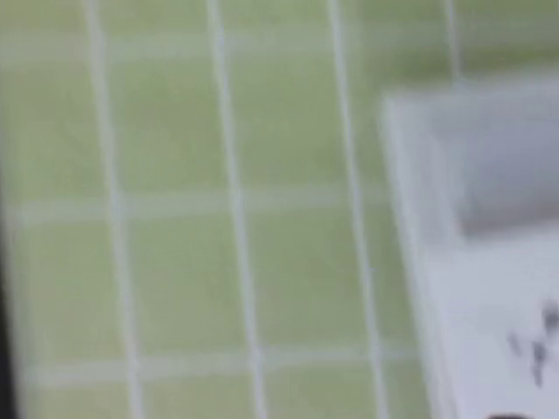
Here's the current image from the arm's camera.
3D distance between point (205, 85) and point (480, 48): 96 millimetres
camera depth of point (350, 97): 361 millimetres
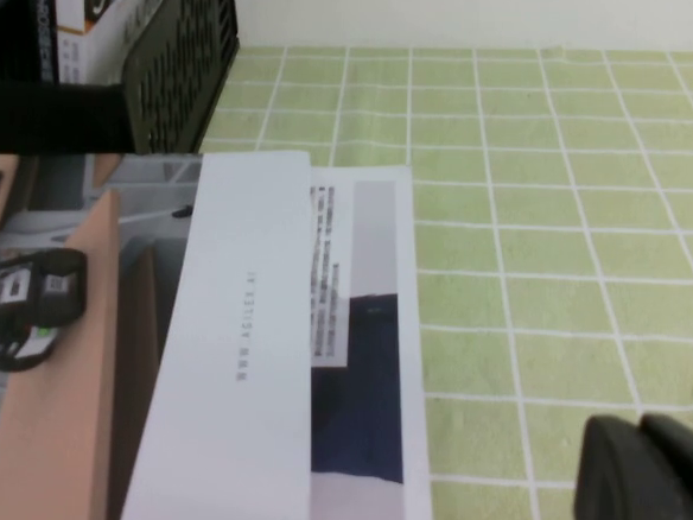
3D distance between point (48, 89) and point (385, 45): 312 millimetres
camera depth of point (442, 494): 297 millimetres
